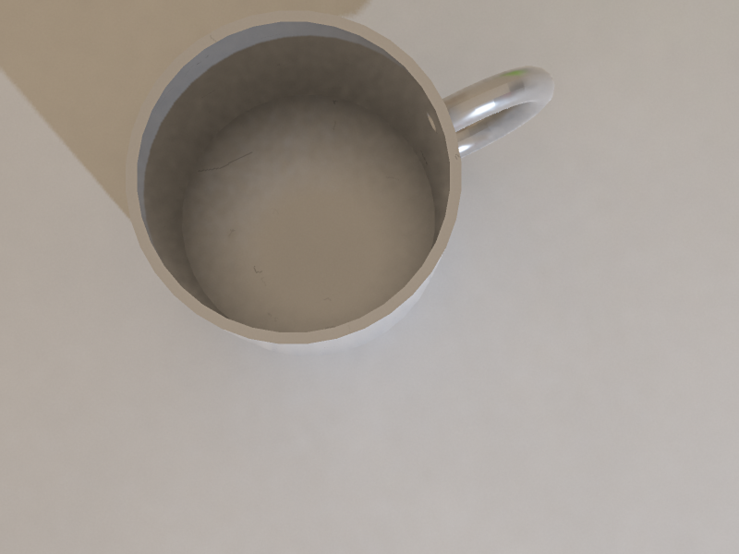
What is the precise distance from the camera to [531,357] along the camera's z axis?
1.886 ft

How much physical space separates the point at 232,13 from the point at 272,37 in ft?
0.339

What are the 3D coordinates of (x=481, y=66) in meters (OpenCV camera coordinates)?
(0.037, -0.069, 0.582)

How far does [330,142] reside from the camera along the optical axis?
57.6 centimetres

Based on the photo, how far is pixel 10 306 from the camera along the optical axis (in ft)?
1.890

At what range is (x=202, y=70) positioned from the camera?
0.486 metres

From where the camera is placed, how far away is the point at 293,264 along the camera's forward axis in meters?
0.573

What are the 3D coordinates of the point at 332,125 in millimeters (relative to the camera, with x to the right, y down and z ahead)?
(-12, -49, 576)

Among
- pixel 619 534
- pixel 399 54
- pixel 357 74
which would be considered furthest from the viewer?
pixel 619 534

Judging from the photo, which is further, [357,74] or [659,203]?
[659,203]

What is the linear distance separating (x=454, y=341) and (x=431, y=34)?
101 mm

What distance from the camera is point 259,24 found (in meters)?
0.467

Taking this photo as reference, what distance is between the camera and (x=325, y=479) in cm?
57.2

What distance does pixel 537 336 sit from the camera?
1.887 feet

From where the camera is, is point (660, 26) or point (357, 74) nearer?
point (357, 74)

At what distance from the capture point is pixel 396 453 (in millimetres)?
573

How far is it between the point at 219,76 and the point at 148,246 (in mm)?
68

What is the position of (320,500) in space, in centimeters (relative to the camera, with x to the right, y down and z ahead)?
(-1.6, 7.2, 57.2)

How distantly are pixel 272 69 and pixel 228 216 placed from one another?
6.5 centimetres

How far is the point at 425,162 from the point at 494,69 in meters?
0.045

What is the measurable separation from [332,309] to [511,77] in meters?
0.120

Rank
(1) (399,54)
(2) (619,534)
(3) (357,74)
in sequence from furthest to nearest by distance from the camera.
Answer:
(2) (619,534)
(3) (357,74)
(1) (399,54)

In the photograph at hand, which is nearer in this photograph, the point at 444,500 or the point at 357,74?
the point at 357,74
